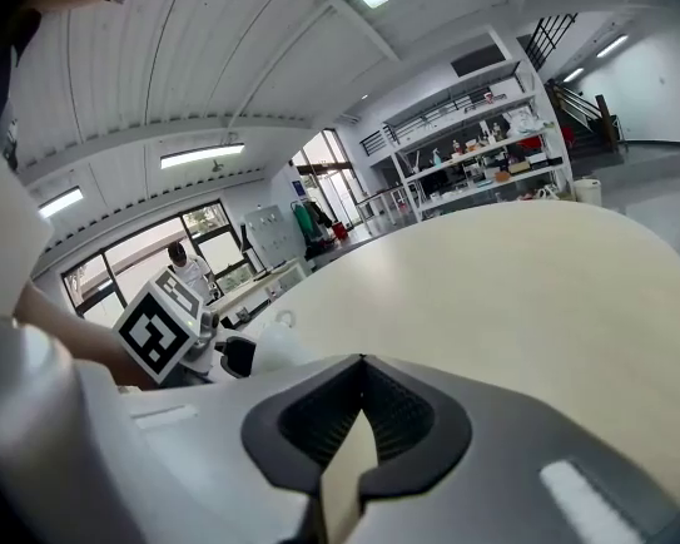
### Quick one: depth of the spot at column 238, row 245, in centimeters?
~388.6cm

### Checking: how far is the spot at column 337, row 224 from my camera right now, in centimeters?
~488.6cm

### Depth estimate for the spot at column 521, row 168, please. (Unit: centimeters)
~127.1cm

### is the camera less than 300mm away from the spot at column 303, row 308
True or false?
false

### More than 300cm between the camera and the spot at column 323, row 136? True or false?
true

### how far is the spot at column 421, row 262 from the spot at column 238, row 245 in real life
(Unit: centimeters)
~423.2cm

